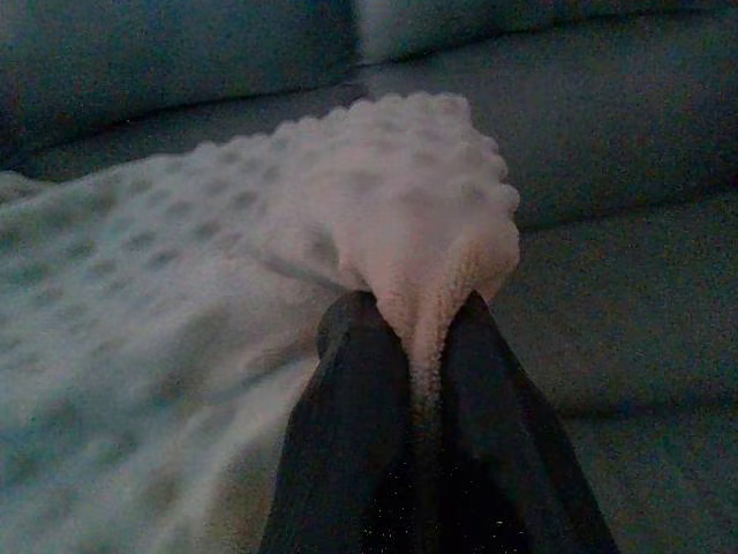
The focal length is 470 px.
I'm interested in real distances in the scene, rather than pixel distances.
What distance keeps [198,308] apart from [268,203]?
0.169 feet

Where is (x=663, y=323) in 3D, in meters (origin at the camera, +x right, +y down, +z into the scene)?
(0.312, 0.055, 0.492)

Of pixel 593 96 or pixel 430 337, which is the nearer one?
pixel 430 337

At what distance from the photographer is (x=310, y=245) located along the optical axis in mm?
106

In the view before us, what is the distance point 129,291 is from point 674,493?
42.1cm

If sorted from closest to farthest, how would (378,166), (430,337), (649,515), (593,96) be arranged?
(430,337), (378,166), (649,515), (593,96)

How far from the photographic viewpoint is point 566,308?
538 mm

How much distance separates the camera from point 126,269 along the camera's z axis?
14.6cm

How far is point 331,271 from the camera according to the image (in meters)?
0.10

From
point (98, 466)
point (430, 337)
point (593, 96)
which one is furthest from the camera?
point (593, 96)

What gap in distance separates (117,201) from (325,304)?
4.16 inches

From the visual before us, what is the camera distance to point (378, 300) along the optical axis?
75 mm

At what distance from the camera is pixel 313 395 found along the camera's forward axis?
0.07 m

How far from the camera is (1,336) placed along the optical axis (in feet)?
0.42

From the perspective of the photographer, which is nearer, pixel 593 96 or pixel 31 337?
pixel 31 337

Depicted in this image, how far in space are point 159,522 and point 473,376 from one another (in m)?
0.06

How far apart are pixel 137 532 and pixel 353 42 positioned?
642mm

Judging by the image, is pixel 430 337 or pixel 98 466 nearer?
pixel 430 337

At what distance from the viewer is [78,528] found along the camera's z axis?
3.41 inches

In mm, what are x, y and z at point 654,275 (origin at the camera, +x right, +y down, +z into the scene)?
(337, 4, 550)

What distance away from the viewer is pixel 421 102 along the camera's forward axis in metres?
0.18

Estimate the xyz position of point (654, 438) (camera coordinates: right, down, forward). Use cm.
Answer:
(25.1, 14.6, 40.8)

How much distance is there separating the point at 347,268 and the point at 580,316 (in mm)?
497
